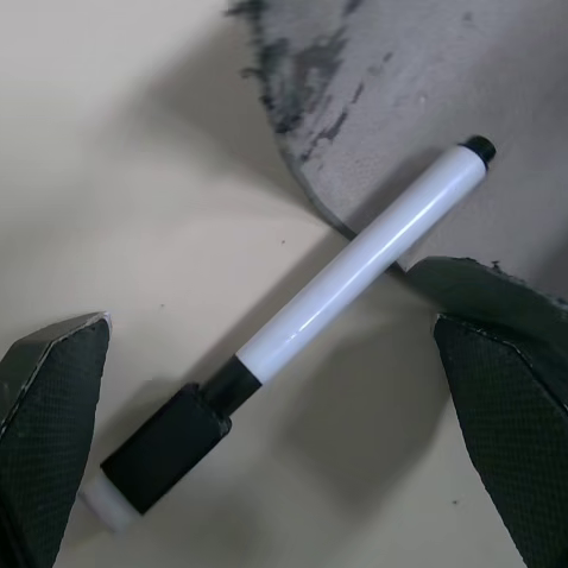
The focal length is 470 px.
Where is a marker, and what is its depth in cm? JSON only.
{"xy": [174, 440], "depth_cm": 8.8}
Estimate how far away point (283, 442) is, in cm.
10.1
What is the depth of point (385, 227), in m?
0.095
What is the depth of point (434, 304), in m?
0.107
